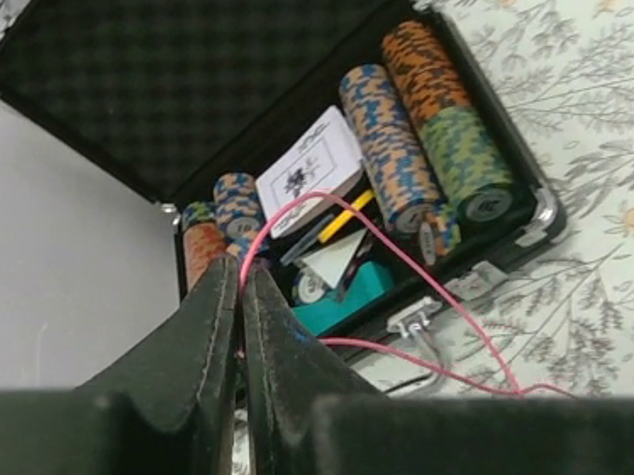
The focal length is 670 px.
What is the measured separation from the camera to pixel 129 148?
1.868ft

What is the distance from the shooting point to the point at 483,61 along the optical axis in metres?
0.474

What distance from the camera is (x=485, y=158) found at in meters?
0.391

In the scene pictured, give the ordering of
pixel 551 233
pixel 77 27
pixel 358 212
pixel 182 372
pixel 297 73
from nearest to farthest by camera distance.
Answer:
pixel 182 372
pixel 551 233
pixel 358 212
pixel 77 27
pixel 297 73

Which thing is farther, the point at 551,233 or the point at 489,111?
the point at 489,111

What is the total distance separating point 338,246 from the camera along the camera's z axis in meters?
0.468

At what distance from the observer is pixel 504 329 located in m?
0.394

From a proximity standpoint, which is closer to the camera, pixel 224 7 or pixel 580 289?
pixel 580 289

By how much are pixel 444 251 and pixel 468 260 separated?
0.050 feet

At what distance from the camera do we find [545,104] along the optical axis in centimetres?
42.9

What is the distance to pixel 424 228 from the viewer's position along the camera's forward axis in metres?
0.413

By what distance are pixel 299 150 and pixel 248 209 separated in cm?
6.4

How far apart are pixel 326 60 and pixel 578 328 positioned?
27.8 centimetres

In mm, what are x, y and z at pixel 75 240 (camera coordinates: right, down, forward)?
(-229, 3, 613)

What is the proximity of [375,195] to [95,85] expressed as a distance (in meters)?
0.252

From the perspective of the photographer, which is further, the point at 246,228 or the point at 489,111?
the point at 246,228

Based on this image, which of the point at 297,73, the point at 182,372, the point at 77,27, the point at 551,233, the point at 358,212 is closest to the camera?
the point at 182,372

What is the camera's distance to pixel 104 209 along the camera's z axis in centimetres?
66.0

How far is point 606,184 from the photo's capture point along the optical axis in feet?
1.261

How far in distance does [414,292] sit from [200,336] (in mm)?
319

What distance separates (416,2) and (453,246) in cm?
20.1

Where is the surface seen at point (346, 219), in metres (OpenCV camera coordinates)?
(0.020, -0.013, 0.463)

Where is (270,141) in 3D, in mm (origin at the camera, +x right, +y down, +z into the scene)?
(-40, -82, 563)
